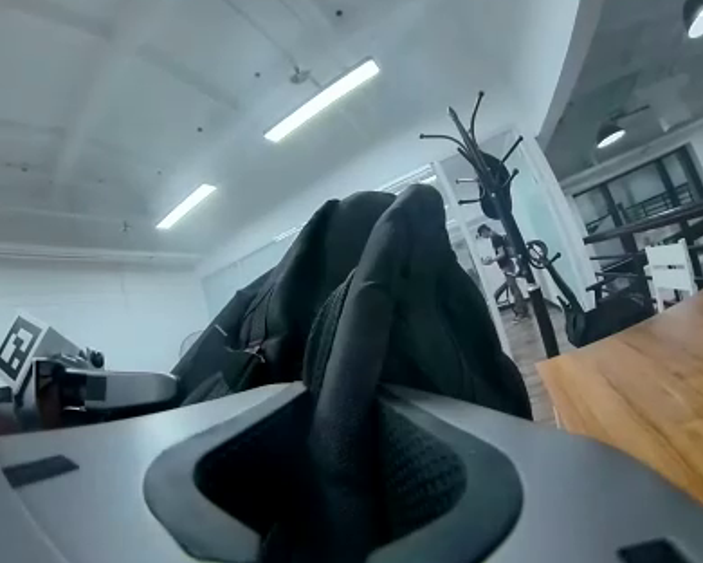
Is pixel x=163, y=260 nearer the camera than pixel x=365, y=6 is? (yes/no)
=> No.
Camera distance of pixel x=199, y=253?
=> That's 4.60 m.
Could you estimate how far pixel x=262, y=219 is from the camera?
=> 3.94 m.
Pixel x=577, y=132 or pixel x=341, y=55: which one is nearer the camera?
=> Pixel x=341, y=55, I think.
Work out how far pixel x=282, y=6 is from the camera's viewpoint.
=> Depth: 1.68 m.
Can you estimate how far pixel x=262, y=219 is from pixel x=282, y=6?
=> Approximately 2.81 m.
